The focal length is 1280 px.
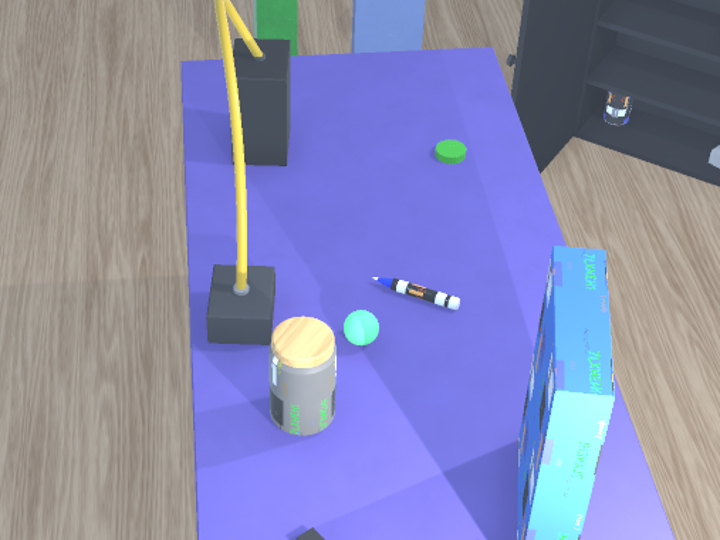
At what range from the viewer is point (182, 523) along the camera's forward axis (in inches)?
94.15

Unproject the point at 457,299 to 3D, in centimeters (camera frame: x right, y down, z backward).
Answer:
(12.2, 3.6, -159.4)

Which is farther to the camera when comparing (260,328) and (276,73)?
(276,73)

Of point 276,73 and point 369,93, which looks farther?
point 369,93

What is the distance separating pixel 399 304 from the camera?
5.268 ft

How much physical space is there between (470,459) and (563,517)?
0.703 feet

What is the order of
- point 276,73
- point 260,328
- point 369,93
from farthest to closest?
1. point 369,93
2. point 276,73
3. point 260,328

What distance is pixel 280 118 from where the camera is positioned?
1755 mm

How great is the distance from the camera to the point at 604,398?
3.635 ft

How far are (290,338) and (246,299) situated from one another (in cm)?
17.4

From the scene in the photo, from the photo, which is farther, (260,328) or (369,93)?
(369,93)

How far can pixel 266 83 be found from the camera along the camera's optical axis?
171.7 centimetres

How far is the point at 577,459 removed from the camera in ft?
3.819

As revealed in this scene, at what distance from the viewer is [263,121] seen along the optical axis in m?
1.759

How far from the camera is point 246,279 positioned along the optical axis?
153.9 centimetres

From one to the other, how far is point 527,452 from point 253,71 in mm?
689

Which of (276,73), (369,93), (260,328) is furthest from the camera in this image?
(369,93)

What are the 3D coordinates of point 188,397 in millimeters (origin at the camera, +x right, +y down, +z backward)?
(-356, 264, -2631)

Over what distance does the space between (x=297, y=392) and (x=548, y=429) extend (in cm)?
33.9

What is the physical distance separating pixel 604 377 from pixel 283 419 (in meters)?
0.430

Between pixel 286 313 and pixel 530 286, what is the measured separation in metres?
0.315

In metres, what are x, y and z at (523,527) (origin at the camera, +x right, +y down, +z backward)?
(0.164, 0.259, -1.286)

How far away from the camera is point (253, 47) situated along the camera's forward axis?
173.8cm
